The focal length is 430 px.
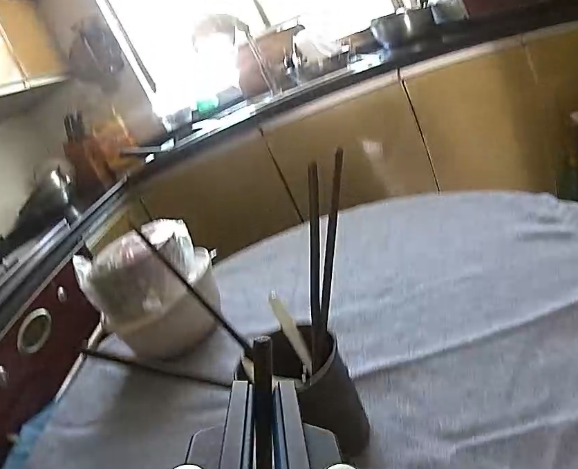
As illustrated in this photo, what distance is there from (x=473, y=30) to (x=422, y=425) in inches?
47.37

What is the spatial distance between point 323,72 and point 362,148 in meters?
0.329

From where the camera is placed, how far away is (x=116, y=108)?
1.663m

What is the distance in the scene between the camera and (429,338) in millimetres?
393

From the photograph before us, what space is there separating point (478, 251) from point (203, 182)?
0.900 metres

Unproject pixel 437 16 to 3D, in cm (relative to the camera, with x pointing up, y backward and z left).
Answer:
(82.0, -137.0, -56.0)

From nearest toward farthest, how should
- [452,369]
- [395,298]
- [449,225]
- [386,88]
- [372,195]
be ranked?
[452,369], [395,298], [449,225], [386,88], [372,195]

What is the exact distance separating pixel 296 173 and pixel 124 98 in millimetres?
935

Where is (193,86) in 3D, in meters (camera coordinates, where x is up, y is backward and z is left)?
(0.641, -1.713, 0.397)

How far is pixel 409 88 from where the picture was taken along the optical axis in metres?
1.109

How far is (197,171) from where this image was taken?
1.211m

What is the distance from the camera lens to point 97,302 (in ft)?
1.727

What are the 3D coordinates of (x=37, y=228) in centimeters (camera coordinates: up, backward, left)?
(4.0, -134.2, 90.0)

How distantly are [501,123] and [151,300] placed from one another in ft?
3.626

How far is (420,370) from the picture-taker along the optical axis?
0.361m

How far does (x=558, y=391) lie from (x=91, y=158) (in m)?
1.748

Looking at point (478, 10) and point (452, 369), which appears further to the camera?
point (478, 10)

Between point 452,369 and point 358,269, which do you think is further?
point 358,269

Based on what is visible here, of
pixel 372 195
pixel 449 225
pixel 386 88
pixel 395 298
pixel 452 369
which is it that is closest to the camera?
pixel 452 369

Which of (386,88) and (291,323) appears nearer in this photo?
(291,323)

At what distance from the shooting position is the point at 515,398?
0.288 meters

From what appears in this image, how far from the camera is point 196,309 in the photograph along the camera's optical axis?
53.8 centimetres

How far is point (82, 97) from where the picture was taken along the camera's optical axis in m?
1.630
